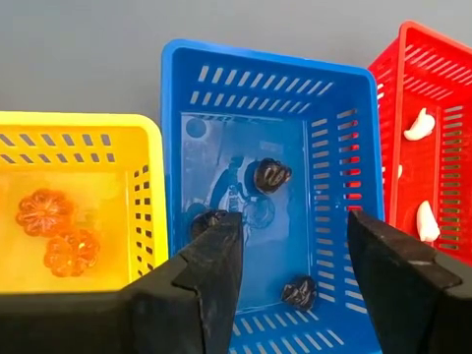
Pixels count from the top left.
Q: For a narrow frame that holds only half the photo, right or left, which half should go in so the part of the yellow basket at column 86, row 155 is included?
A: left
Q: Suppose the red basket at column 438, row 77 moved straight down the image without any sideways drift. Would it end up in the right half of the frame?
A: yes
